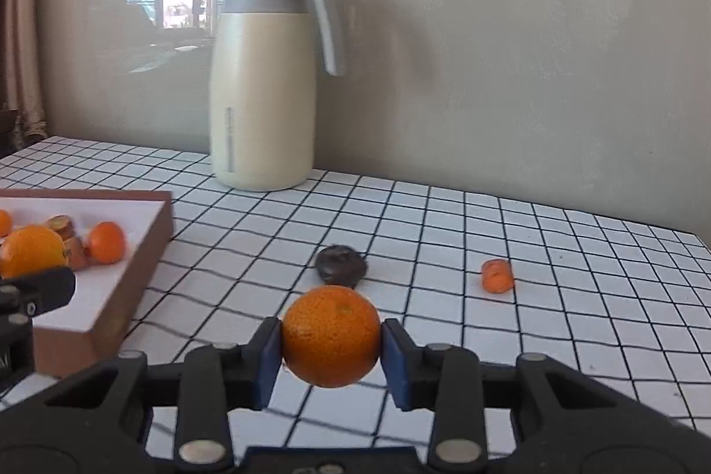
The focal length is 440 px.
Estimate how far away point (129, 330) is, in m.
0.30
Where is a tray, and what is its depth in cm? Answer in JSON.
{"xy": [84, 333], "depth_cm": 22.3}
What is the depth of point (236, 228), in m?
0.45
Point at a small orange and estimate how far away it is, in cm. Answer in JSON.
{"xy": [331, 330], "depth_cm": 13.1}
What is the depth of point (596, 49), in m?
0.47
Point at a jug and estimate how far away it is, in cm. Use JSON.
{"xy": [262, 77], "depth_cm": 46.9}
